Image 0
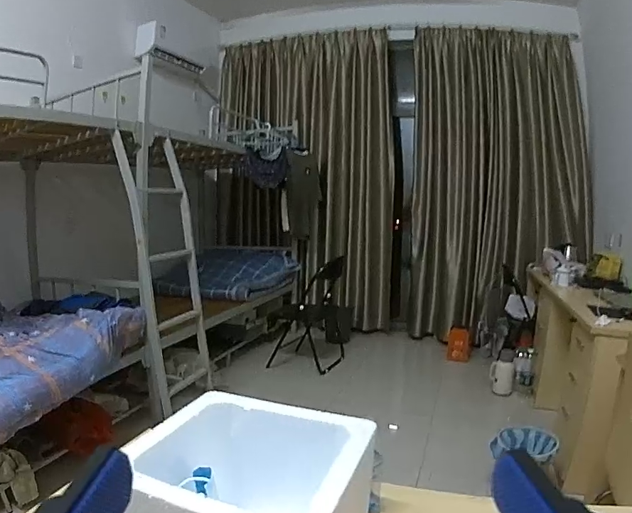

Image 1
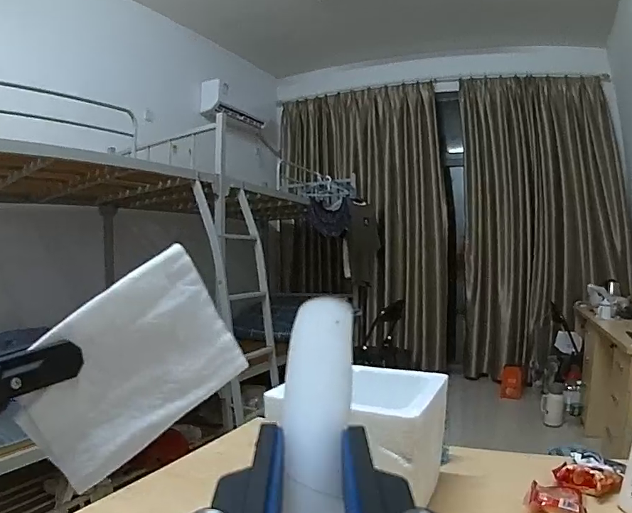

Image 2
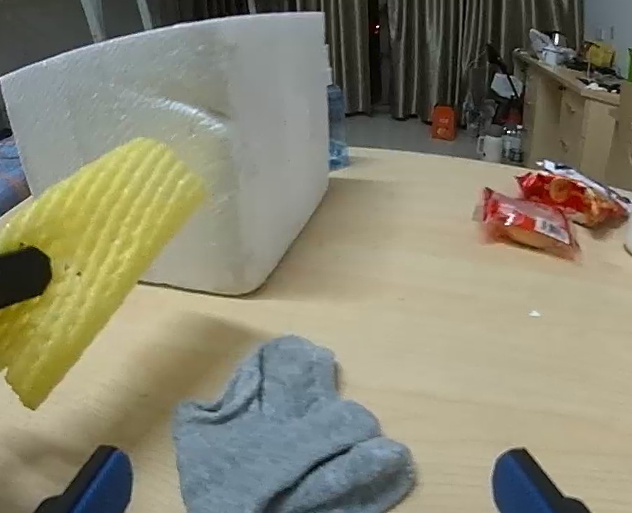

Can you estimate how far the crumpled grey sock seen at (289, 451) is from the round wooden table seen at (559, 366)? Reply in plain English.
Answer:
Roughly 0.5 feet.
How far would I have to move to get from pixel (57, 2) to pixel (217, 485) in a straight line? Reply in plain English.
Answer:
Looks like 10.7 feet.
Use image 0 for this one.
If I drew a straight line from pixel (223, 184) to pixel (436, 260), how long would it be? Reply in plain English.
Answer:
I get 6.9 feet.
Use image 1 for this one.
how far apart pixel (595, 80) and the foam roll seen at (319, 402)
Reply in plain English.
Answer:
roughly 14.1 feet
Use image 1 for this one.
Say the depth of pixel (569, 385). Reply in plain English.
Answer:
Its depth is about 8.2 feet.
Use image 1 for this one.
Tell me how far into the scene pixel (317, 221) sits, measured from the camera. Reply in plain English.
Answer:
It's roughly 10.5 feet from the lens.
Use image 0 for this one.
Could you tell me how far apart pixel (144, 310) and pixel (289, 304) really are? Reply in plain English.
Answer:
Just about 6.8 feet.
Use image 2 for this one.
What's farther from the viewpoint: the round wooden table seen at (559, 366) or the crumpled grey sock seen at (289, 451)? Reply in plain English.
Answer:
the round wooden table
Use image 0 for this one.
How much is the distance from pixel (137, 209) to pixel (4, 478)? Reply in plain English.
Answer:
It comes to 4.1 feet.
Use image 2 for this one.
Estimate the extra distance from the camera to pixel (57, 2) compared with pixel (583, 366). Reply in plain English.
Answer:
Roughly 6.6 feet farther from the camera.
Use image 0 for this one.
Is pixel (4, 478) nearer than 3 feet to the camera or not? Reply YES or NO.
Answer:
NO
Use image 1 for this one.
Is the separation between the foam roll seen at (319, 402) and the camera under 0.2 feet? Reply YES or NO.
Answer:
NO
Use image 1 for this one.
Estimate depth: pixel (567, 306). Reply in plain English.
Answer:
Estimated at 10.6 feet.
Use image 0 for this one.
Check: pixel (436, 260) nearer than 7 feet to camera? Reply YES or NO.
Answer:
NO
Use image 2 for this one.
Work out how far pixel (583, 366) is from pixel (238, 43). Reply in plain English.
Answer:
They're about 0.8 feet apart.
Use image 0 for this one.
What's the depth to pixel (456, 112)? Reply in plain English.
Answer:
Pixel (456, 112) sits about 11.0 feet away.
